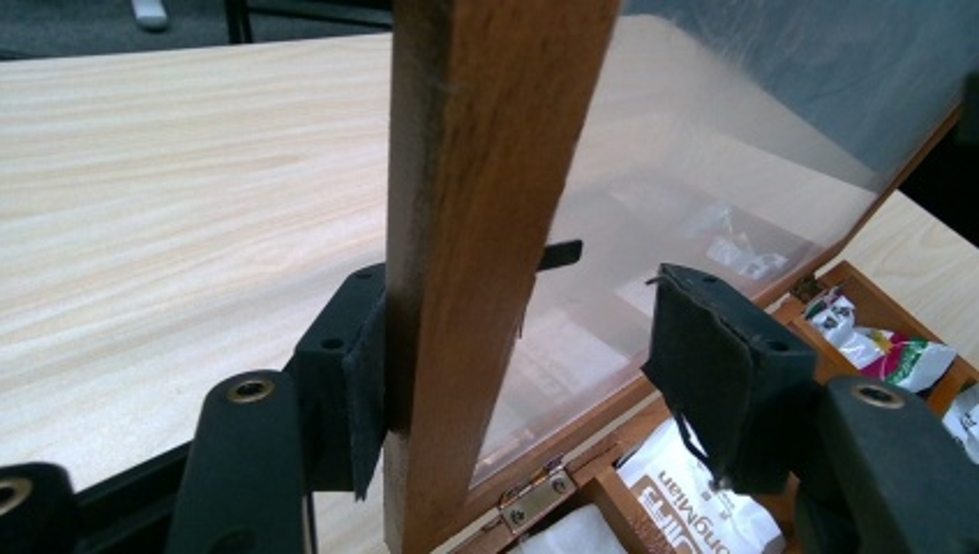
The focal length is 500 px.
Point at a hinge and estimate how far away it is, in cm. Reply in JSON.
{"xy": [532, 499], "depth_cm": 14.5}
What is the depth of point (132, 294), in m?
0.204
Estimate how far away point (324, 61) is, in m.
0.338
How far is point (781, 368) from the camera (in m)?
0.067
